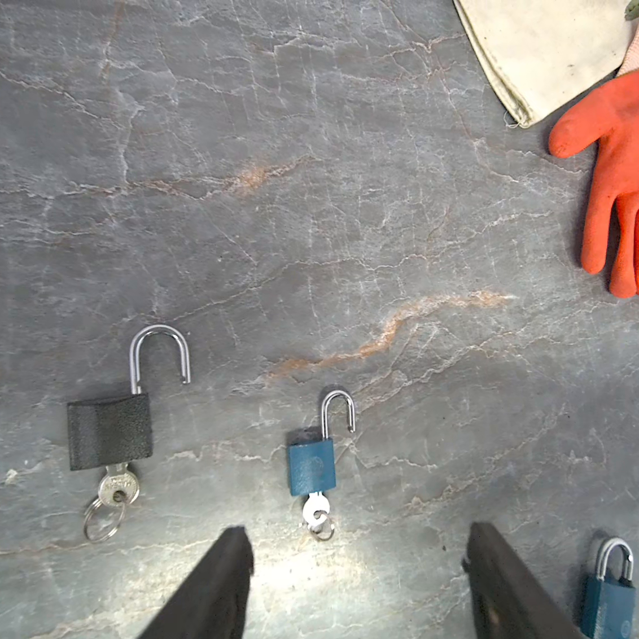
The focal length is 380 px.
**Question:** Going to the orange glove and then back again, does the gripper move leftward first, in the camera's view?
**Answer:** No.

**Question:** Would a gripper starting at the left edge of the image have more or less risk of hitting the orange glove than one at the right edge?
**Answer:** Less.

